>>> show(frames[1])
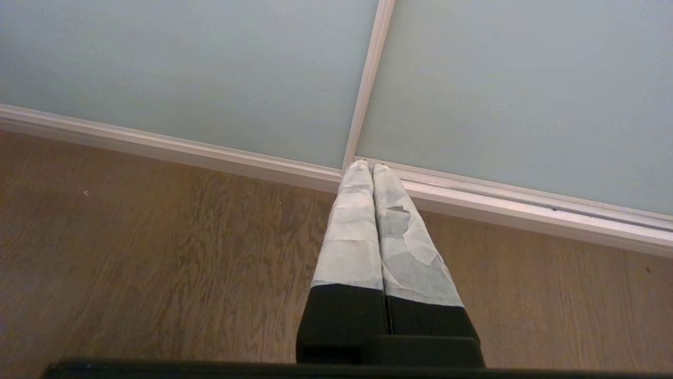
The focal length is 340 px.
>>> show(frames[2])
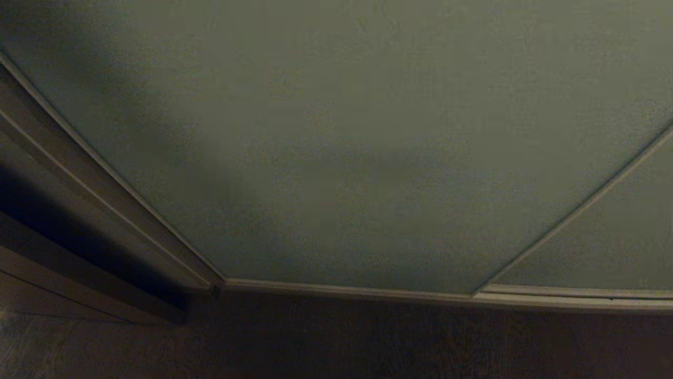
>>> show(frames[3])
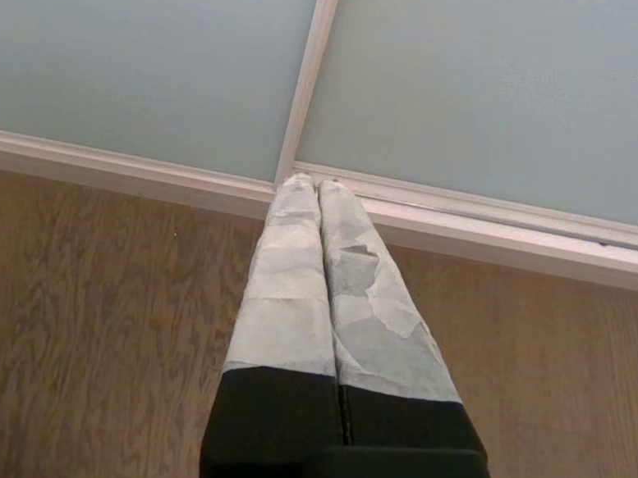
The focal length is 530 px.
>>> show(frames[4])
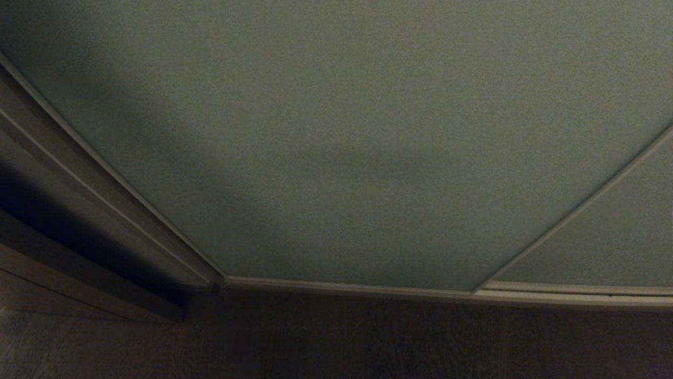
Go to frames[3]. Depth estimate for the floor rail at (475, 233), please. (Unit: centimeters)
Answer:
It's 78.3 cm away.
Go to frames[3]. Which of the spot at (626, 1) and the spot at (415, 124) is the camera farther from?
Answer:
Looks like the spot at (415, 124).
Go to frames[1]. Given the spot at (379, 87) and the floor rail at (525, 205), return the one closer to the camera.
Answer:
Looks like the spot at (379, 87).
